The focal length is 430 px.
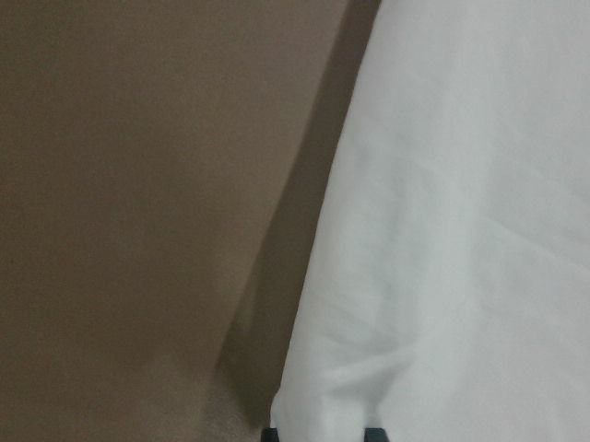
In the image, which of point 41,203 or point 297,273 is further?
point 297,273

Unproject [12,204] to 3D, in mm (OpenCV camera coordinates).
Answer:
(-86, -6, 130)

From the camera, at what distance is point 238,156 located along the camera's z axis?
14.7cm

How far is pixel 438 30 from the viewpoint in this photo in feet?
0.511

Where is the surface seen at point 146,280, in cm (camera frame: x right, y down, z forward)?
(-5.0, 1.9, 14.3)

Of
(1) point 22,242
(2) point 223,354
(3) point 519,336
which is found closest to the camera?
(1) point 22,242

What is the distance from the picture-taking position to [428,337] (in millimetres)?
160

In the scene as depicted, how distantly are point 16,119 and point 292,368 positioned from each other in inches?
4.55

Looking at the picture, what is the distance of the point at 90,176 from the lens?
0.135 meters

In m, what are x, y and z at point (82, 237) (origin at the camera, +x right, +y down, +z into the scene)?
(-0.068, 0.004, 0.136)

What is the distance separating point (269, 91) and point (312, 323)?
0.080 meters

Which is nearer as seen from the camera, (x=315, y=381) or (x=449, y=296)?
(x=315, y=381)

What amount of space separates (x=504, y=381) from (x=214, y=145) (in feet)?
0.502

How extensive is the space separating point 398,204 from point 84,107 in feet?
0.356

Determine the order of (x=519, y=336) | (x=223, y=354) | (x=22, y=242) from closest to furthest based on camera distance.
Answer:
(x=22, y=242) < (x=223, y=354) < (x=519, y=336)

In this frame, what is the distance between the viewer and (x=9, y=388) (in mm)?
135

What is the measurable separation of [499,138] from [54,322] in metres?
0.173

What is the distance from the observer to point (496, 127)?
168 mm

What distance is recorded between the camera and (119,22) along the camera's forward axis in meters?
0.133

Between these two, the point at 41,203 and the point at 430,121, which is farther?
the point at 430,121

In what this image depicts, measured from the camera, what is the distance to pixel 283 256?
0.506ft

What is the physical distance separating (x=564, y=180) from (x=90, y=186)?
0.604ft

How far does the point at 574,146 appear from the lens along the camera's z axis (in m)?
0.181
